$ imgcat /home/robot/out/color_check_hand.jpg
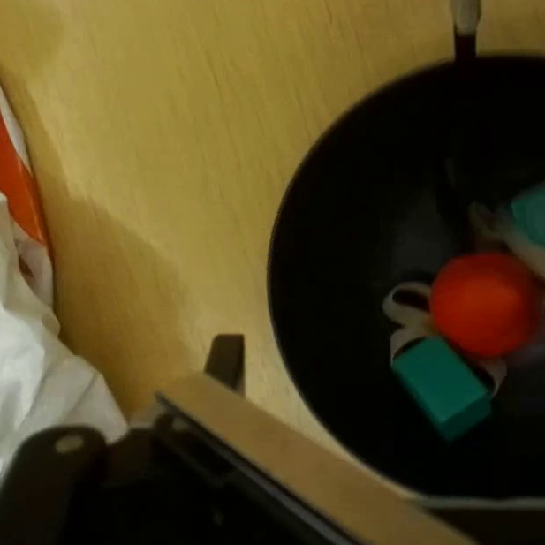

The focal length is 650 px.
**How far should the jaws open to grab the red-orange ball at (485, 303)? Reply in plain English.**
Something like 46 mm.

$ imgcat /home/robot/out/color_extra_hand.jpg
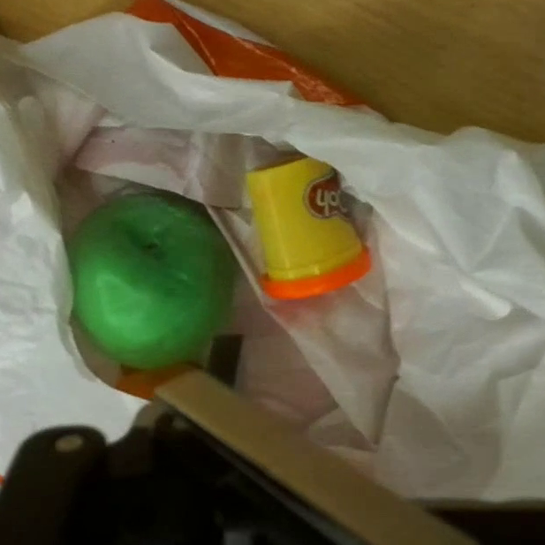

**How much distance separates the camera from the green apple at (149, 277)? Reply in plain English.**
That's 278 mm.

